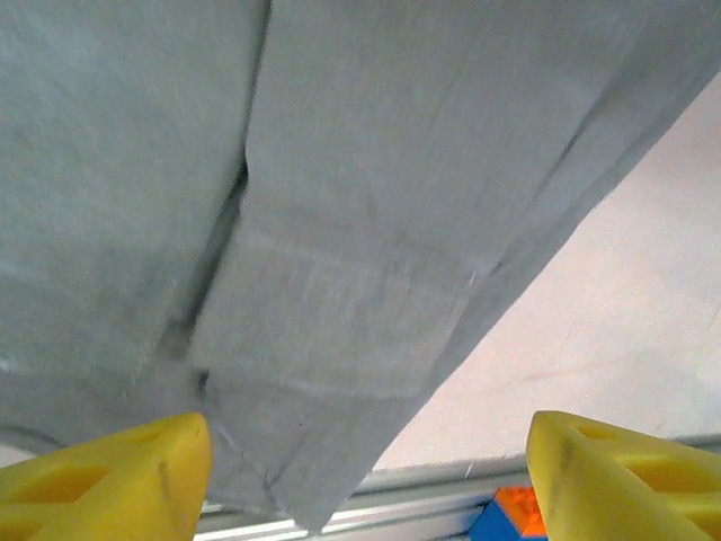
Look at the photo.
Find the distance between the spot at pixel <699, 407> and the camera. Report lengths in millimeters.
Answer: About 381 millimeters
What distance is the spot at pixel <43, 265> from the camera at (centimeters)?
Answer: About 13.7 centimeters
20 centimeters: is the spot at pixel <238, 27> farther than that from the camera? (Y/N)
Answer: N
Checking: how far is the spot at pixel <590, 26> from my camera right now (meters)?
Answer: About 0.166 meters
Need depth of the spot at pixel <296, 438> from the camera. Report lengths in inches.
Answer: About 8.4 inches
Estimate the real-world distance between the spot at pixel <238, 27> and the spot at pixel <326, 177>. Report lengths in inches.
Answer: About 2.1 inches
